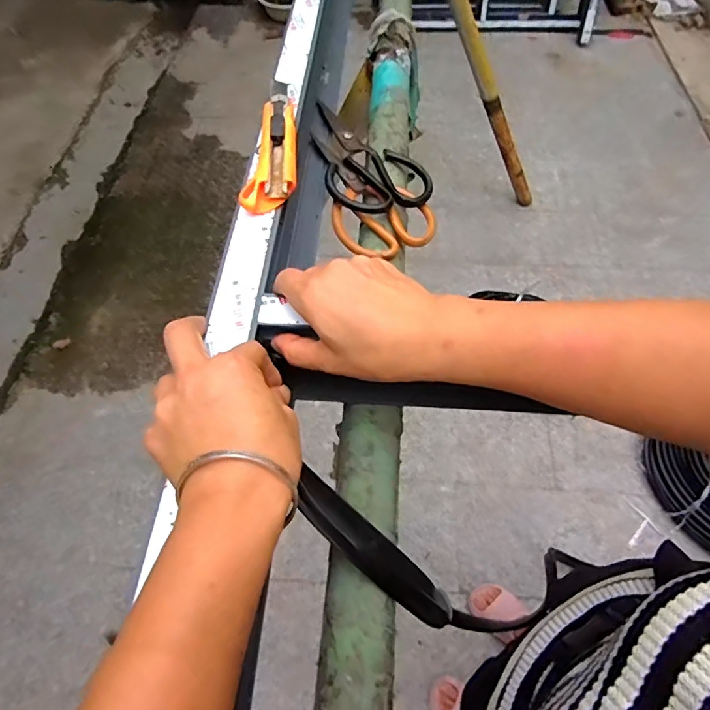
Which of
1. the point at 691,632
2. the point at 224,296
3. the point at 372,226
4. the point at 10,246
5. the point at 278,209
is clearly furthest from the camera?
the point at 10,246

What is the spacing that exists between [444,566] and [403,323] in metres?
1.232

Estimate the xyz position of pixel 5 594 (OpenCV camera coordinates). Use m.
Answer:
(-0.881, 0.603, 1.252)

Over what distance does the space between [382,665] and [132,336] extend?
1.652 m

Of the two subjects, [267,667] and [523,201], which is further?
[523,201]

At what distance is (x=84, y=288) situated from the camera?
187.5cm

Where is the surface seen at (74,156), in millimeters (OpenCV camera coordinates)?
(-1260, -893, 2231)

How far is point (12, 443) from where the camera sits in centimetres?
152.5

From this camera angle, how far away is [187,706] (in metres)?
0.190

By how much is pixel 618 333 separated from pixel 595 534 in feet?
4.383

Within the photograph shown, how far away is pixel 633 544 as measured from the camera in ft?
4.510

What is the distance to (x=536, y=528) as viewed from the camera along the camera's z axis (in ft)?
4.527

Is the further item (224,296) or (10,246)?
(10,246)

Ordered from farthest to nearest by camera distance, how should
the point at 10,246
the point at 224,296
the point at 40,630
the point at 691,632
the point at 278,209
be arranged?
1. the point at 10,246
2. the point at 40,630
3. the point at 278,209
4. the point at 224,296
5. the point at 691,632

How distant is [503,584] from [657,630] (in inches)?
47.29

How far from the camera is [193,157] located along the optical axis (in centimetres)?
227.5

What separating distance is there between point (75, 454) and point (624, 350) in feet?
5.272

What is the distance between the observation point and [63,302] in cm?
183.6

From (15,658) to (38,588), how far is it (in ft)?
0.542

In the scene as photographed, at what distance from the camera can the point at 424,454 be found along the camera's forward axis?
4.880 ft

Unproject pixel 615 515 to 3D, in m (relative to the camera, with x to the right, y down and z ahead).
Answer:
(0.740, 0.456, 1.412)

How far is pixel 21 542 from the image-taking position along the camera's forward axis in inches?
53.70

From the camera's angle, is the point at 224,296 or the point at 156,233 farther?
the point at 156,233
